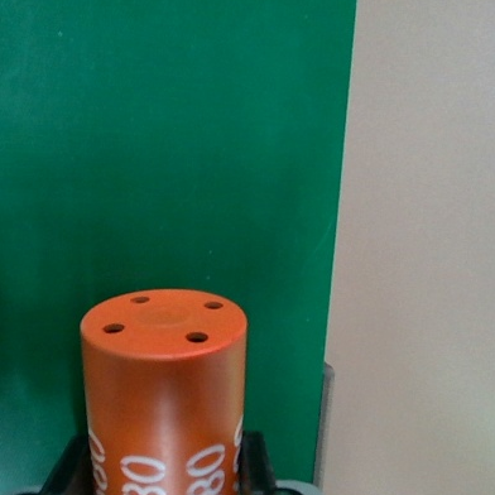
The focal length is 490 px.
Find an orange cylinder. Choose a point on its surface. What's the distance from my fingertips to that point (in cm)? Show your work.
Where the fingertips would meet: at (167, 459), depth: about 16.4 cm
Orange cylinder: at (162, 350), depth: about 11.9 cm
Forward = object depth - fingertip depth = 11.9 - 16.4 = -4.5 cm
Right of the fingertips: about 0.2 cm
Down from the fingertips: about -4.4 cm
Straight-line distance = sqrt(forward^2 + right^2 + down^2) = sqrt((-4.5)^2 + 0.2^2 + (-4.4)^2) = 6.3 cm
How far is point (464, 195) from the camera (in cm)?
28.6
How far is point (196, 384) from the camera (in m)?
0.119
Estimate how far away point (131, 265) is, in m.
0.158
